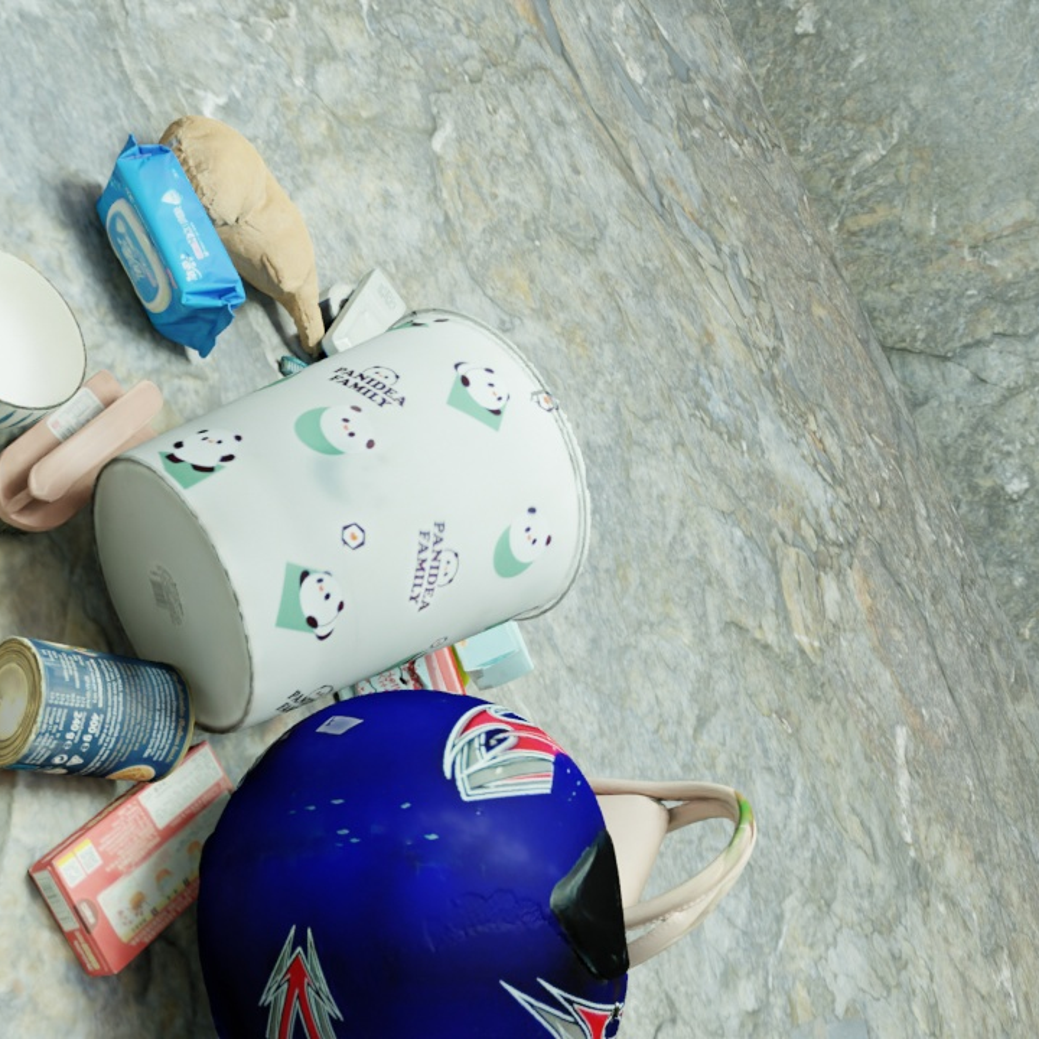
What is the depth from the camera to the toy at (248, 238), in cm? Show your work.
Opposite edges: (181, 116), (318, 346)
Physical size parallel to the image plane ≈ 21.9 cm
Size in pixels = √((318 - 181)² + (346 - 116)²) = 268 px
Focal length ≈ 1320 px
Distance from the camera = focal length · physical size / size in pixels = 1320 · 21.9 / 268 = 107.9 cm
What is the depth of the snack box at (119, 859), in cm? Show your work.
Opposite edges: (55, 921), (234, 781)
Physical size parallel to the image plane ≈ 13.9 cm
Size in pixels = √((234 - 55)² + (921 - 781)²) = 227 px
Distance from the camera = focal length · physical size / size in pixels = 1320 · 13.9 / 227 = 80.8 cm
